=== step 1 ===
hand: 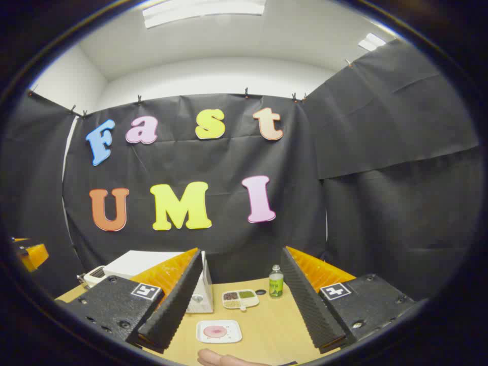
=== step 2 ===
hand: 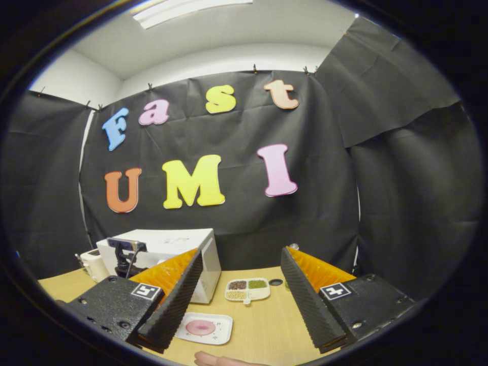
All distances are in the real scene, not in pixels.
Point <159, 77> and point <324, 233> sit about 170 cm from each other.
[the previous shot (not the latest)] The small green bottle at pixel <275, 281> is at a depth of 53 cm.
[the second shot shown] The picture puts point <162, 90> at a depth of 90 cm.
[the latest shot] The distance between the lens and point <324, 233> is 72 cm.
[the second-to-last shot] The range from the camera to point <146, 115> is 90 cm.
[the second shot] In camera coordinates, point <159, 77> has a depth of 92 cm.
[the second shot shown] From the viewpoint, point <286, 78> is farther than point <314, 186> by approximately 14 cm.
